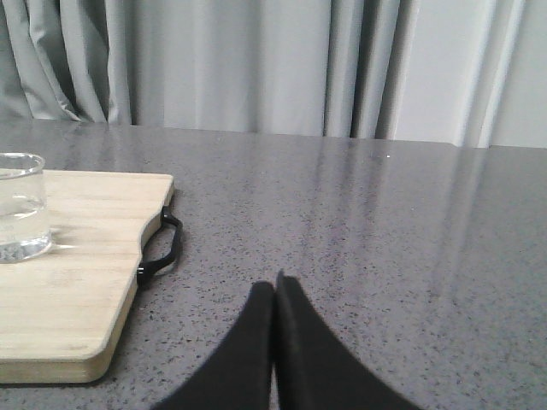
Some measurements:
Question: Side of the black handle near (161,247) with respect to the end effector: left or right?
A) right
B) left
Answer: B

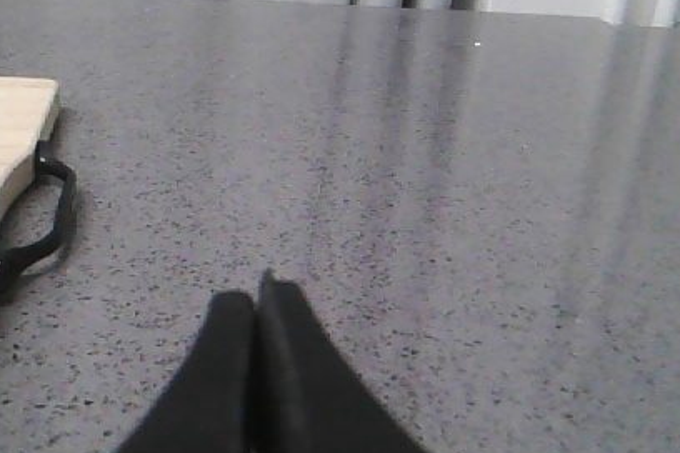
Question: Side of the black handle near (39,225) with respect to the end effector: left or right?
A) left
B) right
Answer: A

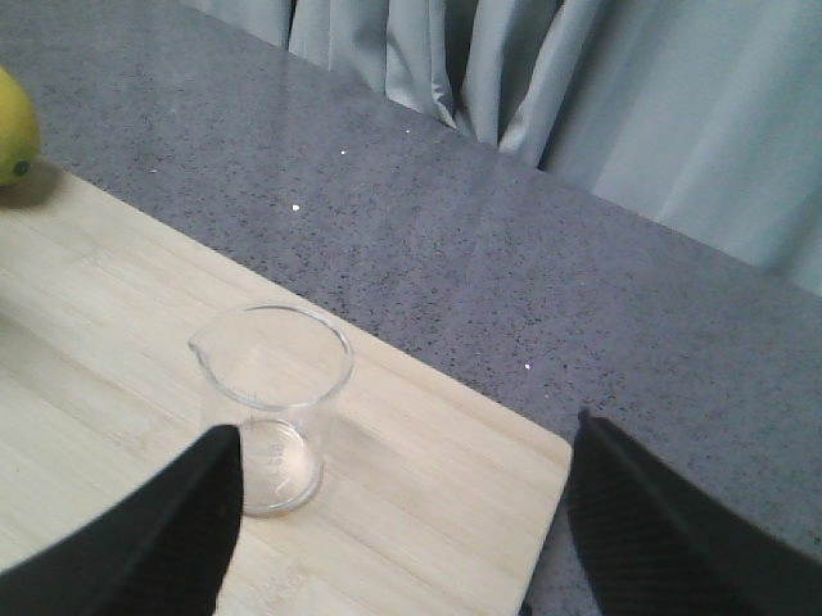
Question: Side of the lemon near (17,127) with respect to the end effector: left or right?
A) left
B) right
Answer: A

